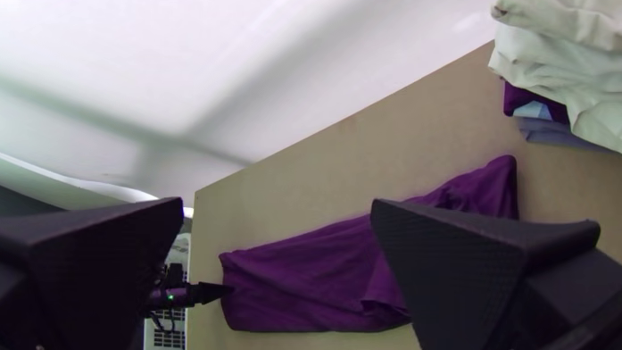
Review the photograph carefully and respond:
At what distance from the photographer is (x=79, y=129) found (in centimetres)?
65.8

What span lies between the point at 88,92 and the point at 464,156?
73.9 centimetres

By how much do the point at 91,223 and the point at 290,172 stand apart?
0.579m

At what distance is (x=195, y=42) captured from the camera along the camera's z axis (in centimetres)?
46.6

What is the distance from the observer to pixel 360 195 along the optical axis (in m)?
0.495

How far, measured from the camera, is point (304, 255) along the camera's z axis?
1.748ft

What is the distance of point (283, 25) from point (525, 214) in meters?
0.451

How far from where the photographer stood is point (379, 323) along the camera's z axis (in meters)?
0.399

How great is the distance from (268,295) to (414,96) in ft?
1.475

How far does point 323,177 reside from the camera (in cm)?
56.4

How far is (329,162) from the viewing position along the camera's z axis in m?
0.561

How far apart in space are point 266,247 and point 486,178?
0.433 metres

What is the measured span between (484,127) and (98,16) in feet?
2.028

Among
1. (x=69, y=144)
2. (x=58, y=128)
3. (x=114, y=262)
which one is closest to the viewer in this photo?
(x=114, y=262)

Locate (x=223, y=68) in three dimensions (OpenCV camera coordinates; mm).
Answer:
(-164, -199, 536)

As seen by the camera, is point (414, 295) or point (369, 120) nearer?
point (414, 295)

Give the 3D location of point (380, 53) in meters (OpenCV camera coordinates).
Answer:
(0.134, -0.221, 0.528)

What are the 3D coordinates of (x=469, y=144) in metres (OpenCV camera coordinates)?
(0.219, -0.035, 0.380)

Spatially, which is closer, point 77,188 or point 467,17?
point 467,17

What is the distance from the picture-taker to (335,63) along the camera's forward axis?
54.9cm

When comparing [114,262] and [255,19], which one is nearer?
[114,262]

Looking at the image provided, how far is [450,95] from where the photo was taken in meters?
0.414

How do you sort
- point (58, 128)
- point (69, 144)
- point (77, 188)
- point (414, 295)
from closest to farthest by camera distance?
point (414, 295)
point (58, 128)
point (69, 144)
point (77, 188)
